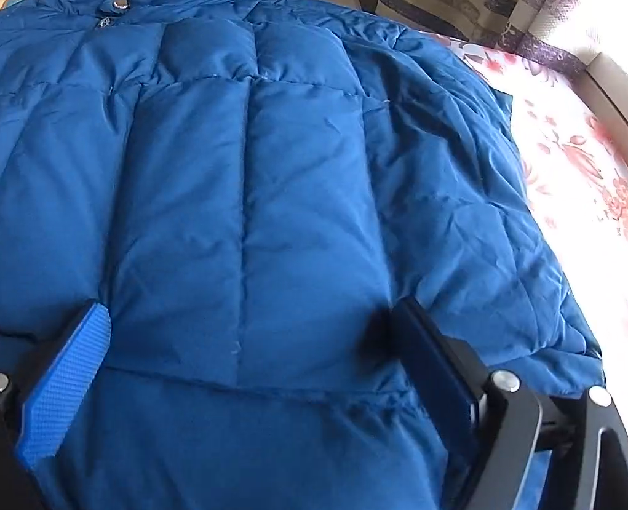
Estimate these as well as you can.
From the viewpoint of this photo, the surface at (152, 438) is 9cm away.
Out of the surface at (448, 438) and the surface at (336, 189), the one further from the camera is the surface at (336, 189).
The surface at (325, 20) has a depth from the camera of 23cm.
